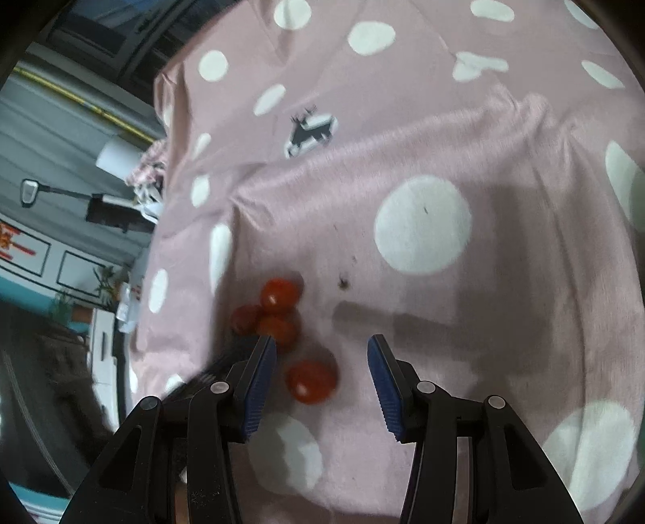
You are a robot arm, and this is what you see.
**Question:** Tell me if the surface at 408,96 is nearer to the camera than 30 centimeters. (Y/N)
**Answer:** Y.

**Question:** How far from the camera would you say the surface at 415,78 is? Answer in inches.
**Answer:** Approx. 7.0 inches.

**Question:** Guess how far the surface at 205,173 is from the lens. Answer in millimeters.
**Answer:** Approx. 339 millimeters.

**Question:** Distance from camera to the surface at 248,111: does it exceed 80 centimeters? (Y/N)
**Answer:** N.

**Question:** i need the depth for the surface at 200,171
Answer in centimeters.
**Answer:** Approx. 35.8 centimeters.

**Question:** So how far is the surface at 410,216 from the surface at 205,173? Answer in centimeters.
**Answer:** Approx. 32.9 centimeters.

